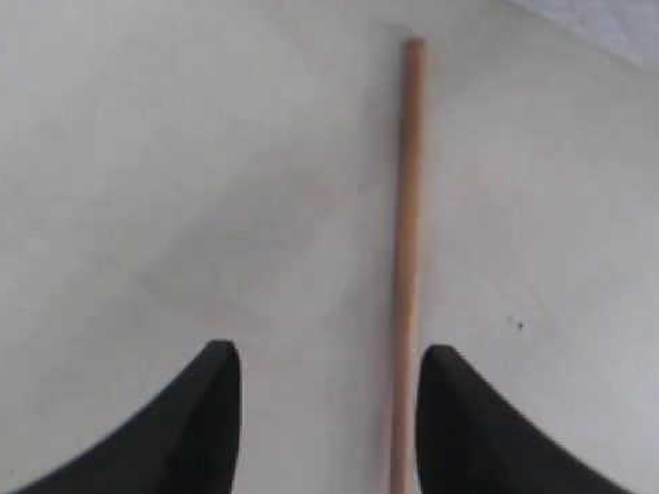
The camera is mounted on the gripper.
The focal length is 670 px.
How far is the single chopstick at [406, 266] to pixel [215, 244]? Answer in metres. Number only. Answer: 0.055
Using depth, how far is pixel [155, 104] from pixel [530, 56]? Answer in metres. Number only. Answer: 0.101
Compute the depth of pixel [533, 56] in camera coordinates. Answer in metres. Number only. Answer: 0.184
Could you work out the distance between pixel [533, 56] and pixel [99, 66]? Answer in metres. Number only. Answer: 0.113
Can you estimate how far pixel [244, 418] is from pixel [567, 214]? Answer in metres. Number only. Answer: 0.113
